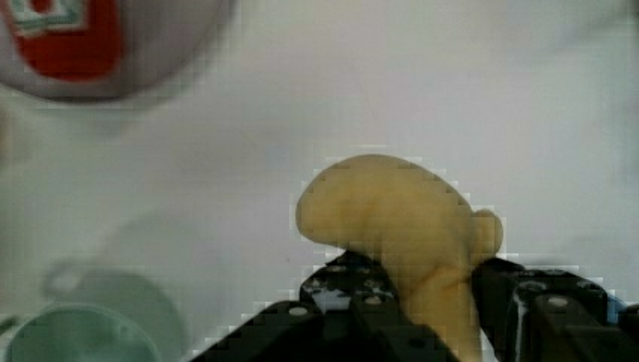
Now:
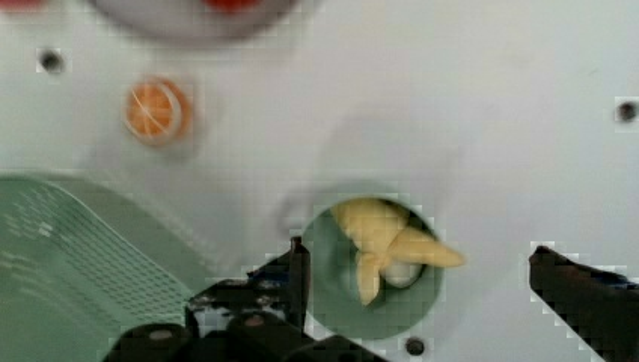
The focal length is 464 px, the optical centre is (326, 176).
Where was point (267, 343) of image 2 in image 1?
on the gripper
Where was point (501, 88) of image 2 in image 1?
out of view
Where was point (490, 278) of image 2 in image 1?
out of view
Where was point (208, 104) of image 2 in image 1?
out of view
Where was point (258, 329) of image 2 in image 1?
on the gripper
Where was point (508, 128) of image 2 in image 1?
out of view
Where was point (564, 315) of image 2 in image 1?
on the gripper
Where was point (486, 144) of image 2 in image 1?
out of view
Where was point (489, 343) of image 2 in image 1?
out of view
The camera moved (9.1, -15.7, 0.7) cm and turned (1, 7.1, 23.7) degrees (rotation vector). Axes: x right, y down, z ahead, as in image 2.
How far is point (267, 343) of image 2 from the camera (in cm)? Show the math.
Same point in image 1: it moves with the camera, so can't triangulate
Estimated depth ≈ 9.3 cm
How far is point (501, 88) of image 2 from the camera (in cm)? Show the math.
Same point in image 1: out of view, so can't triangulate
Estimated depth ≈ 38.2 cm
